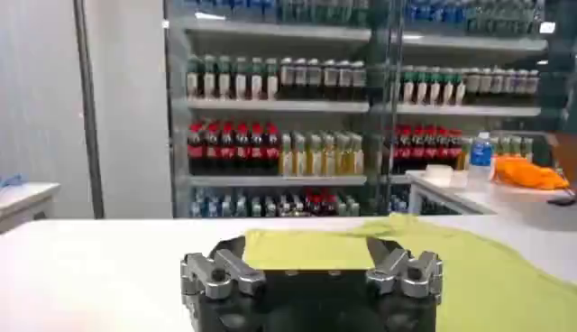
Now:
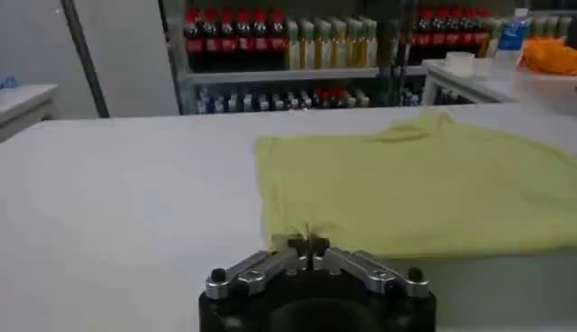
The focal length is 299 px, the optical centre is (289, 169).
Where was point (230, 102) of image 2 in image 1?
[224, 204]
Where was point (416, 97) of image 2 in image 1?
[404, 204]
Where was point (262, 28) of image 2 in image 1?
[259, 139]
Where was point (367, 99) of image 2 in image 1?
[357, 205]
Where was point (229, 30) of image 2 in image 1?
[228, 140]
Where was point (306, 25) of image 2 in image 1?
[298, 138]
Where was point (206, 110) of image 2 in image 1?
[200, 211]
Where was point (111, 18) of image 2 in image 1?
[124, 125]
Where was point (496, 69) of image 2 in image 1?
[472, 181]
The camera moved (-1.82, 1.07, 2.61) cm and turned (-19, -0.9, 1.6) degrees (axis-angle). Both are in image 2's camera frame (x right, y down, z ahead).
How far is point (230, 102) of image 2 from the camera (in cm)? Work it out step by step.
Match in image 1: (224, 204)
Lens distortion: small
Corrected for the turn = (224, 204) rotated by (19, 0.9, -1.6) degrees = (228, 106)
Disparity in y = 106 − 102 = 4 px, too small to triangulate
Estimated depth ≈ 139.8 cm
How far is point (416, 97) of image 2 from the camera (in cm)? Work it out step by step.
Match in image 1: (404, 204)
Lens distortion: small
Corrected for the turn = (404, 204) rotated by (19, 0.9, -1.6) degrees = (411, 100)
Disparity in x = 411 − 416 = -5 px, too small to triangulate
Estimated depth ≈ 151.1 cm
